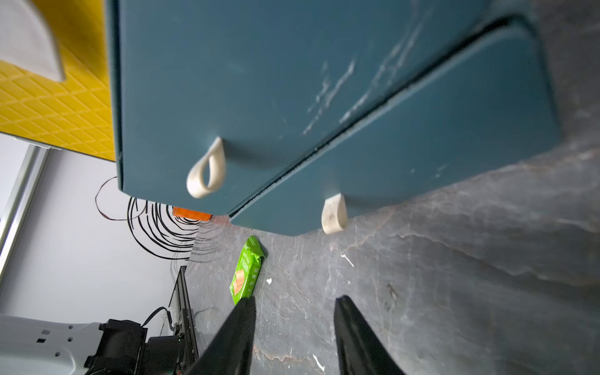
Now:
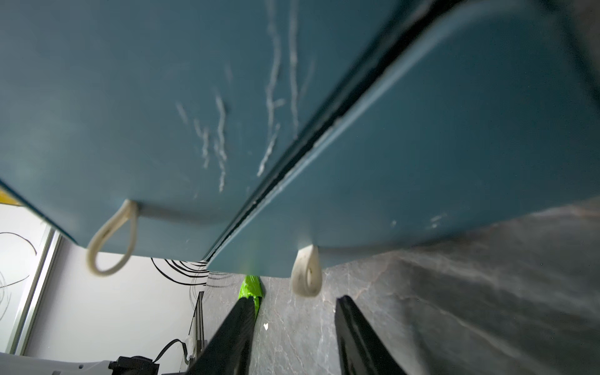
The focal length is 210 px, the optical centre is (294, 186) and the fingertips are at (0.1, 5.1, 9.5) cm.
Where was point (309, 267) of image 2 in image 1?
[341, 211]
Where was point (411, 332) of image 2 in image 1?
[409, 258]
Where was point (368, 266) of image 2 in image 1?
[374, 218]
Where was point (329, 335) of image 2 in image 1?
[337, 274]
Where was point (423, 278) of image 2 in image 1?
[420, 220]
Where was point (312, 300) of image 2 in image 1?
[320, 251]
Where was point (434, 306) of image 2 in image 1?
[428, 237]
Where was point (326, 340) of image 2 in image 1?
[334, 278]
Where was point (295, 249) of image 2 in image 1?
[326, 200]
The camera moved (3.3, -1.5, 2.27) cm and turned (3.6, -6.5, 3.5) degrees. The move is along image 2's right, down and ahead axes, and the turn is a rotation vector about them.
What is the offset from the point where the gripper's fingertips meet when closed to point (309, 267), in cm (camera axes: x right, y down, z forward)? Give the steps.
Match in image 1: (341, 211)
Lens distortion: small
With the camera's turn undone = (341, 211) rotated by (-3.6, 6.5, -3.5) degrees = (369, 222)
Disparity in x = 369 - 309 = 60 px
Pixels from centre = 369 - 294 = 75 px
Depth = (focal length * move right - pixels from centre * move ahead) / disparity = (210 * 3.3 - 75 * 2.27) / 60 = (693 - 170.25) / 60 = 522.75 / 60 = 8.7 cm
Right of the camera ~ 0.6 cm
Down from the camera ~ 3.1 cm
Offset = (right, down, depth) - fingertips = (0.6, 3.1, 8.7) - (0.1, 5.1, 9.5) = (0.5, -2.0, -0.8) cm
Would the fingertips close on that exact spot? no
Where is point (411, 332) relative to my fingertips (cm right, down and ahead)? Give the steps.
Match in image 1: (409, 258)
Lens distortion: small
With the camera's turn undone = (409, 258) rotated by (-3.6, 6.5, -3.5) degrees = (451, 271)
Disparity in y = 271 - 332 = -61 px
Pixels from centre = 271 - 186 = 85 px
Depth = (focal length * move down - pixels from centre * move ahead) / disparity = (210 * (-1.5) - 85 * 2.27) / (-61) = (-315 - 192.95) / (-61) = -507.95 / (-61) = 8.3 cm
Right of the camera ~ 4.7 cm
Down from the camera ~ 5.4 cm
Offset = (right, down, depth) - fingertips = (4.7, 5.4, 8.3) - (0.1, 5.1, 9.5) = (4.6, 0.3, -1.2) cm
Would the fingertips close on that exact spot? maybe
